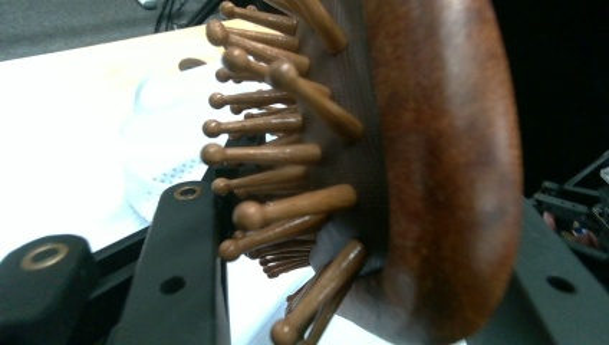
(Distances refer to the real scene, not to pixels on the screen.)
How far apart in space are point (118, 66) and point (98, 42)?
1098 mm

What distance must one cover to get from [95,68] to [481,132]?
1.500ft

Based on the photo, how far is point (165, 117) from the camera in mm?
329

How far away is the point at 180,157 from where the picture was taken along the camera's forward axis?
0.335 m

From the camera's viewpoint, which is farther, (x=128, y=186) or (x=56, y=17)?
(x=56, y=17)

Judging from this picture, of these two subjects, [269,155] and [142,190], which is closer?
[269,155]

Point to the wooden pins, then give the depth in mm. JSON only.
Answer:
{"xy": [266, 154], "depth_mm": 79}

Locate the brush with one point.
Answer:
(437,166)

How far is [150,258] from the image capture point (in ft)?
0.201

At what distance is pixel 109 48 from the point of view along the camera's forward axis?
0.412 metres

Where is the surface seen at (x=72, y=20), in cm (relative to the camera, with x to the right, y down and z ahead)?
(-92.8, -60.8, 123.7)

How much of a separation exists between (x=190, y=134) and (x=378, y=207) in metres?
0.318

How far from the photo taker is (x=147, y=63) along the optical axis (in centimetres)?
41.9

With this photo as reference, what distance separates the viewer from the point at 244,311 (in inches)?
11.09

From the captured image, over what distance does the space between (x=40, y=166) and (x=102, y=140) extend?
0.056 meters

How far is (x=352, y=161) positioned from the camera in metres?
0.070

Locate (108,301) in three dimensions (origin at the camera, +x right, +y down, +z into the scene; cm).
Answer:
(-4.2, 2.8, 6.7)

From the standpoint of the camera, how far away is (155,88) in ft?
1.036

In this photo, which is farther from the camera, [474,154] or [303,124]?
[303,124]
